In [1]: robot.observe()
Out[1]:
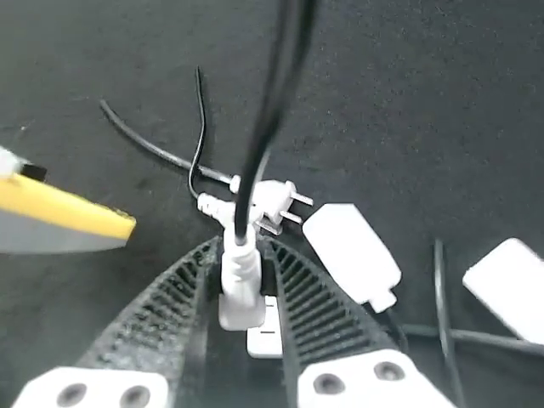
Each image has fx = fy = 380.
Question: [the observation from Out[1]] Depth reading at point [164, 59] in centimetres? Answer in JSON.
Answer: {"value_cm": 30.8}

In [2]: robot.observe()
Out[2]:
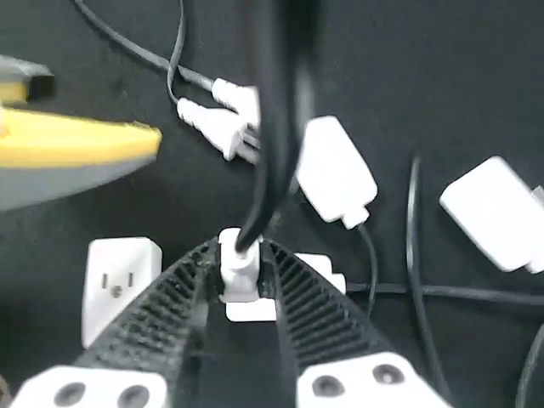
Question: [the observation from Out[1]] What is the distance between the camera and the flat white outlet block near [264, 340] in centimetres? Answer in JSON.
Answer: {"value_cm": 17.7}

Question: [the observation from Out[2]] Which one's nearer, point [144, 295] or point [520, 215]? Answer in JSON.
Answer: {"value": "point [144, 295]"}

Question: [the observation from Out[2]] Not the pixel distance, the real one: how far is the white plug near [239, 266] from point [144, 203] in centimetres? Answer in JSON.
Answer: {"value_cm": 10.9}

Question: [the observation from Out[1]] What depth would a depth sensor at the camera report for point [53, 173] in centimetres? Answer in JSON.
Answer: {"value_cm": 25.5}

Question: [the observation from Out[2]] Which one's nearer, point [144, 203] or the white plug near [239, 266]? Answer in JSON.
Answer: {"value": "white plug near [239, 266]"}

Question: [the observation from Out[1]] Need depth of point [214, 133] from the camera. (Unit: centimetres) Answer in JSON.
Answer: {"value_cm": 26.5}

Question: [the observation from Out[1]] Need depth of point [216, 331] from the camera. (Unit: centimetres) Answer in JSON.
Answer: {"value_cm": 19.7}

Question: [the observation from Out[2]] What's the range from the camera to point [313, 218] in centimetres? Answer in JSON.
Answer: {"value_cm": 20.5}

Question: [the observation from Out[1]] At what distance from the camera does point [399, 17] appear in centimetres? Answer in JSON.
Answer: {"value_cm": 32.1}

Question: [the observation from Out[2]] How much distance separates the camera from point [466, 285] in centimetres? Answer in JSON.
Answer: {"value_cm": 19.5}

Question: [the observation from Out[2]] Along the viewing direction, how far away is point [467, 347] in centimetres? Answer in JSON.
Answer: {"value_cm": 18.6}

